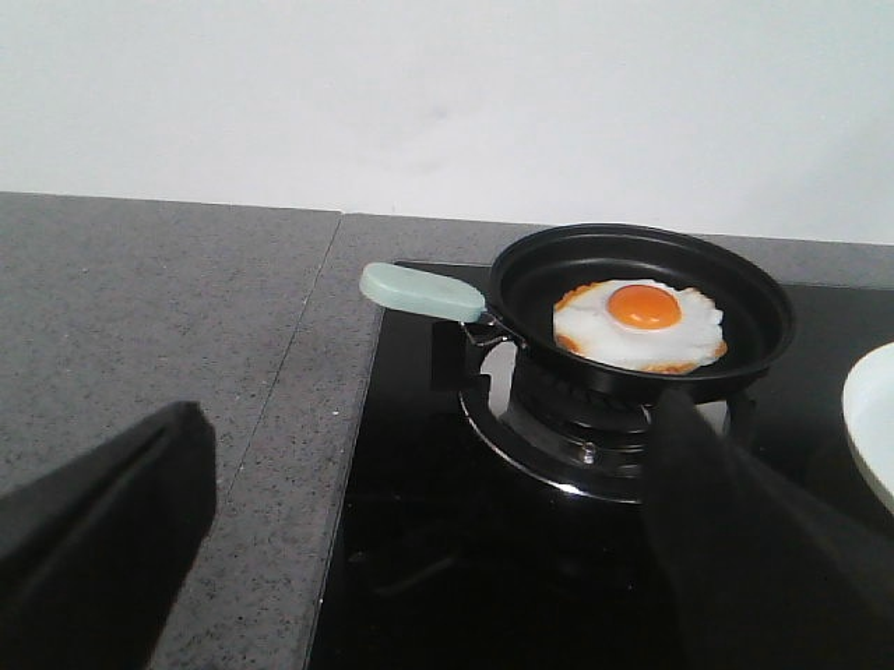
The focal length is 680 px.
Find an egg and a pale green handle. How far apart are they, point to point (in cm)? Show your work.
Egg: pixel (632, 324), depth ≈ 37.8 cm
Pale green handle: pixel (405, 289), depth ≈ 32.2 cm
Difference across the image ≈ 12.3 cm
Depth difference = 37.8 - 32.2 = 5.6 cm
Distance = √(difference across the image² + depth difference²) = √(12.3² + 5.6²) = 13.5 cm
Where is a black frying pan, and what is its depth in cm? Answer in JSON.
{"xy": [551, 261], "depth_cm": 45.0}
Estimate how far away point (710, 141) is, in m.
0.62
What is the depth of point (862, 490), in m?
0.39
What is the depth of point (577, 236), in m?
0.46
